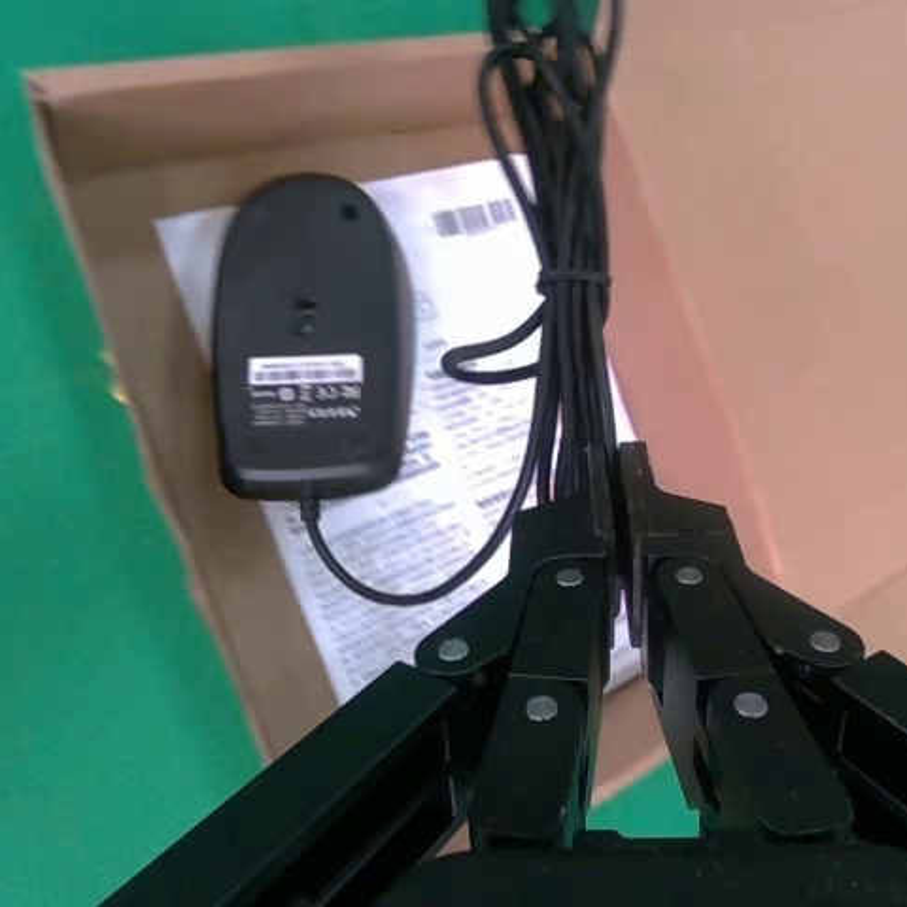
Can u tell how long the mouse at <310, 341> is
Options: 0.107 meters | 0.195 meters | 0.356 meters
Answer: 0.107 meters
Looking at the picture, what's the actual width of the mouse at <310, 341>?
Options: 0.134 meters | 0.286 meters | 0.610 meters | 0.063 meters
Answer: 0.063 meters
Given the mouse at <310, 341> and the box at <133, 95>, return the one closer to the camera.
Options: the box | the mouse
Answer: the box
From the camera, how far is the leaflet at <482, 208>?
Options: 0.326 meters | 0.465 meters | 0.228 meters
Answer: 0.326 meters
